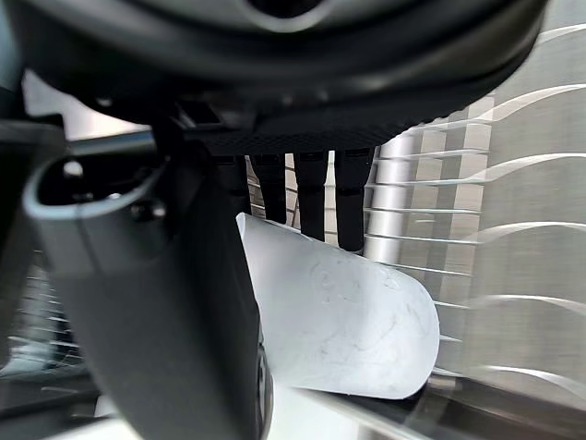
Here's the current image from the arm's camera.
depth to the spot at pixel (38, 30): 1.6 in
more distant: the spot at pixel (372, 364) or the spot at pixel (205, 356): The spot at pixel (372, 364)
the spot at pixel (518, 306) / the spot at pixel (211, 318) distance: 8.2 in
the spot at pixel (303, 343) to the spot at pixel (240, 286) depth separation: 1.3 in
the spot at pixel (518, 306) camera range: 7.0 in
the spot at pixel (211, 318) depth: 2.1 in
